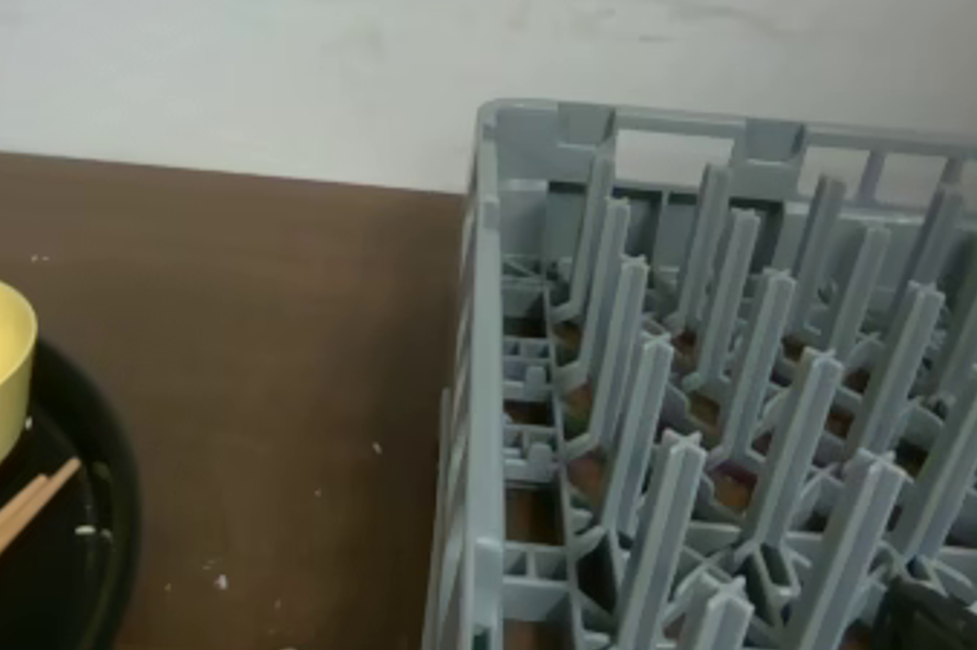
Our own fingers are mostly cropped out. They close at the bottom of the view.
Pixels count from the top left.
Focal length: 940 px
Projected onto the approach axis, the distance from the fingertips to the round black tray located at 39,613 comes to 16cm.
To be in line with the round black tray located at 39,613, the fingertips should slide 12cm to the left.
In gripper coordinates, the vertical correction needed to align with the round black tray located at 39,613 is 15cm down.
